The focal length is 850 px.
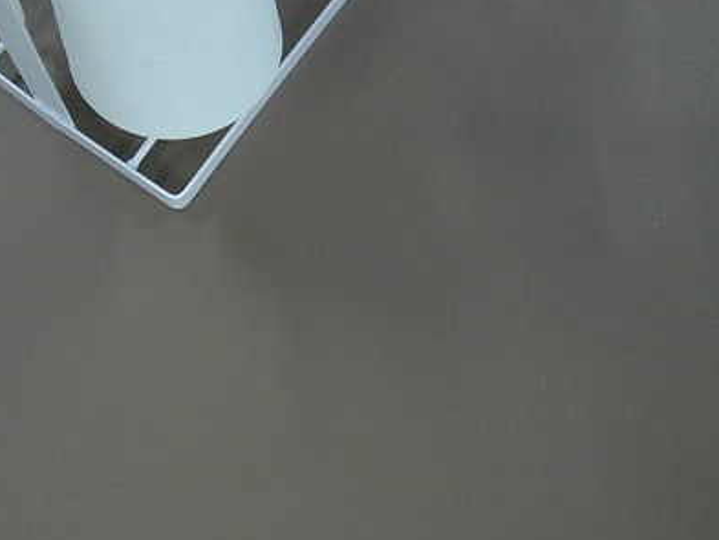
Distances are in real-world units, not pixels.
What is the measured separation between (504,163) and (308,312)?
112 mm

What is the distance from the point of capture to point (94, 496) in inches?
12.92

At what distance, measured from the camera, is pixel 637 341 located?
1.226ft

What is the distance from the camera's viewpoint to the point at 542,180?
1.270ft

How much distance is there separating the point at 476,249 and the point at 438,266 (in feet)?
0.062

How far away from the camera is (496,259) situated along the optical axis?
37.5 centimetres

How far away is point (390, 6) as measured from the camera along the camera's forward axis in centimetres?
39.9

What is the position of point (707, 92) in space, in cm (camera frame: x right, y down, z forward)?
(16.1, -8.2, 40.9)

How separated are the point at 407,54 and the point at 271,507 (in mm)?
210

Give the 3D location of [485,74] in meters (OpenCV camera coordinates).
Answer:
(0.057, -0.089, 0.397)

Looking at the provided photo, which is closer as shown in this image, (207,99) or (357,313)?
(207,99)

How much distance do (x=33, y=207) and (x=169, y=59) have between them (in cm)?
13.8

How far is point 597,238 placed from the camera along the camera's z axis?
0.383 metres

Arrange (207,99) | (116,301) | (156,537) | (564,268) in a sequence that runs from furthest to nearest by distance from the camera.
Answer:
(564,268), (116,301), (156,537), (207,99)

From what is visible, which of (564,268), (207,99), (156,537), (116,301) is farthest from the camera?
(564,268)

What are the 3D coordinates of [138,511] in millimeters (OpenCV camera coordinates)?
(-87, 96, 329)

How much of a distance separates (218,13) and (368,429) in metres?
0.180

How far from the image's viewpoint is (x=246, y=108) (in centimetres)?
28.4

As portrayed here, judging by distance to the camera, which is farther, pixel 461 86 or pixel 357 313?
pixel 461 86

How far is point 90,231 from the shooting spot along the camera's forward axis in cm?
35.5

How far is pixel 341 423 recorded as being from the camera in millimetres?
348

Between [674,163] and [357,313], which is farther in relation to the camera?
[674,163]

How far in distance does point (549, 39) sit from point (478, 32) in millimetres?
34
